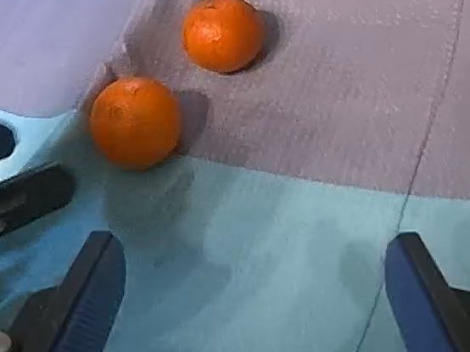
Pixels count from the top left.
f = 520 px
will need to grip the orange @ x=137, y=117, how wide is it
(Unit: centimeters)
4.5cm or so.

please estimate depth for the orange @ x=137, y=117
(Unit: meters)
0.238m.

